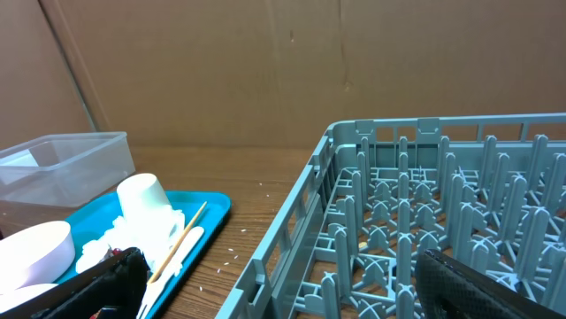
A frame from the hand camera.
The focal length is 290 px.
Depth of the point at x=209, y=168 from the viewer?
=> 64.6 cm.
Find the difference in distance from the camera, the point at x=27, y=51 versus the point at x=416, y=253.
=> 47.6 cm.
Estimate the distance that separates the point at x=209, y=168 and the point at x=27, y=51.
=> 63.8 cm.
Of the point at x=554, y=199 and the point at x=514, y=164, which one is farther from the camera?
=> The point at x=514, y=164.
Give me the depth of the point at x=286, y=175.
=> 56.0 cm.
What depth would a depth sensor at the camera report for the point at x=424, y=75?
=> 51.8 cm.
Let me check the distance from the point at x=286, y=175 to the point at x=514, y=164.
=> 35.5 cm.
